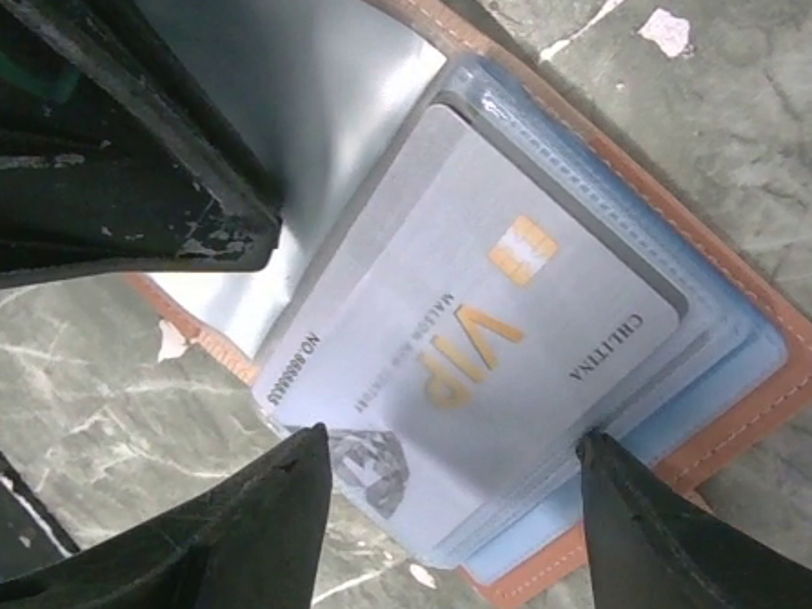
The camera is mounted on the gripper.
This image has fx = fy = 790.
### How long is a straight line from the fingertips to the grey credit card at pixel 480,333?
23 mm

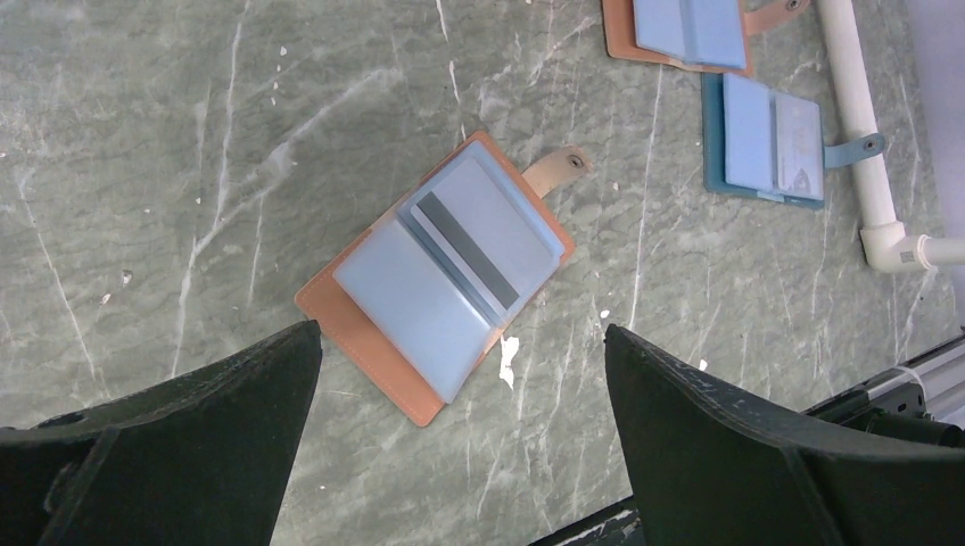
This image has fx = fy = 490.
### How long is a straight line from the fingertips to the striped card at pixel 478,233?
157 mm

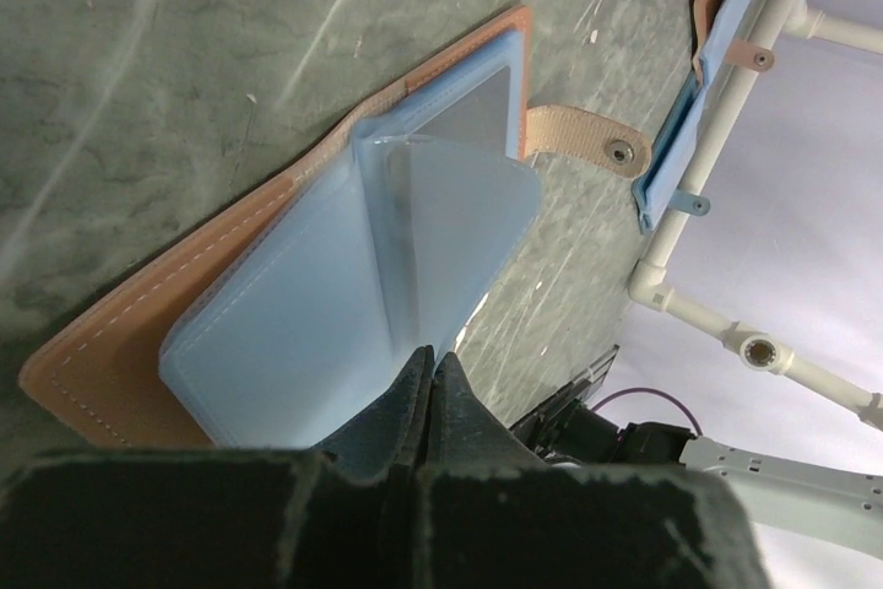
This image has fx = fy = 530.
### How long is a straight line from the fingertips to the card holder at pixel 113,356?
78 mm

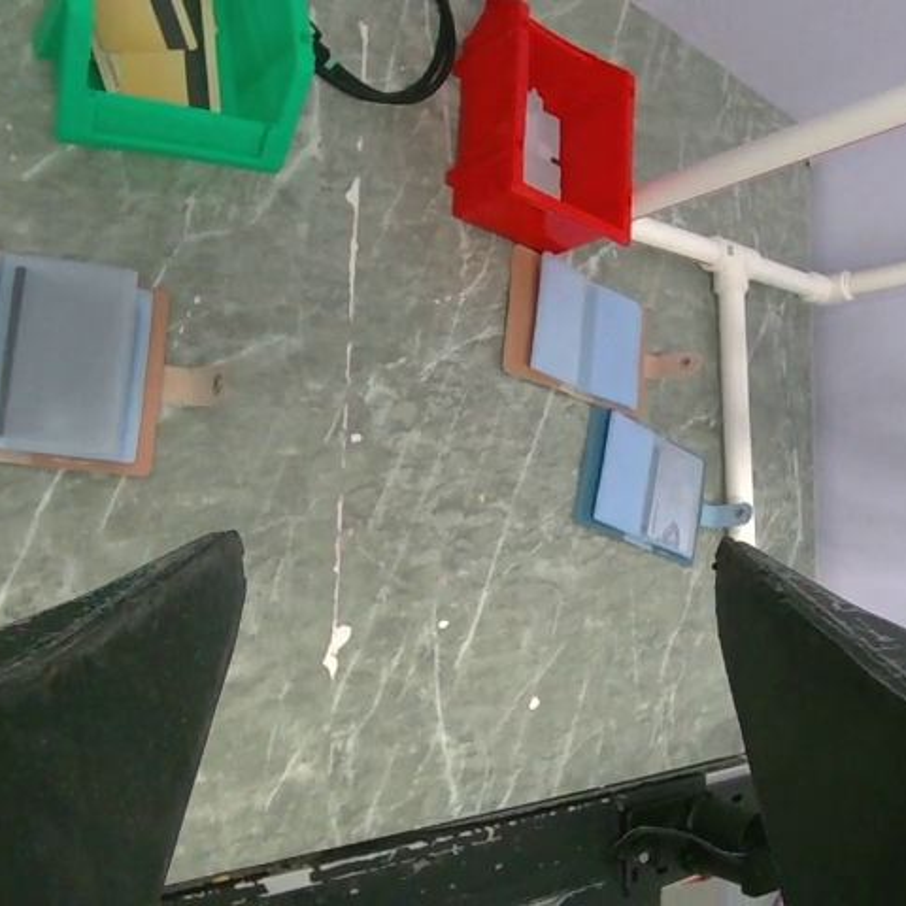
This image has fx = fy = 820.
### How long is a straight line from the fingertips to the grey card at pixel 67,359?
352 mm

